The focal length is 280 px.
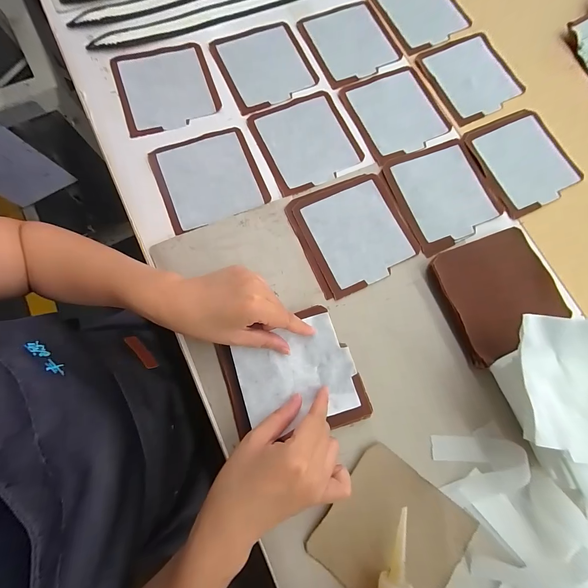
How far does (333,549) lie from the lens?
10.72 inches

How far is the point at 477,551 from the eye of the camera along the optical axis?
10.88 inches

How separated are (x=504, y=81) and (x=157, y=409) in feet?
2.177

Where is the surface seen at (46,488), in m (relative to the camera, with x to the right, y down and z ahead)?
(-0.171, 0.135, 0.192)

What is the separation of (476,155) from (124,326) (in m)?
0.574

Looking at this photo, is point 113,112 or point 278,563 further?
point 113,112

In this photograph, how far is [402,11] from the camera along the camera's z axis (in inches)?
17.22

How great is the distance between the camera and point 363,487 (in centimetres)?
28.3

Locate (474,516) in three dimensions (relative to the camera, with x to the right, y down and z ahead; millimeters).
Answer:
(186, 230, 287)

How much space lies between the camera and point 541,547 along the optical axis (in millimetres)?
272

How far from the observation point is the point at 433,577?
0.272 m

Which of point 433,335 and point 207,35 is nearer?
point 433,335

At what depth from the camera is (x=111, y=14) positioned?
39.3 cm

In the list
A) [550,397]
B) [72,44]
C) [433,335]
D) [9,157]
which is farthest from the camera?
[9,157]

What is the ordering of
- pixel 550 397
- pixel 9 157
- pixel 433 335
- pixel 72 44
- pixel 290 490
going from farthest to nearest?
1. pixel 9 157
2. pixel 72 44
3. pixel 433 335
4. pixel 550 397
5. pixel 290 490

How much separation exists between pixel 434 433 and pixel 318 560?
173 millimetres

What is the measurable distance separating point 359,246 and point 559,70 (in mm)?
411

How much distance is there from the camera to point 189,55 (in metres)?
0.393

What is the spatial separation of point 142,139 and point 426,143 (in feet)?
1.252

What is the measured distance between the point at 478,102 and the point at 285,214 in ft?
1.051

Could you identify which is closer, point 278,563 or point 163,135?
point 278,563

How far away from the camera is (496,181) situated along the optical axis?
37.3cm

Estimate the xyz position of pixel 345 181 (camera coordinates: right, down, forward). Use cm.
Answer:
(6.8, -14.9, 36.7)
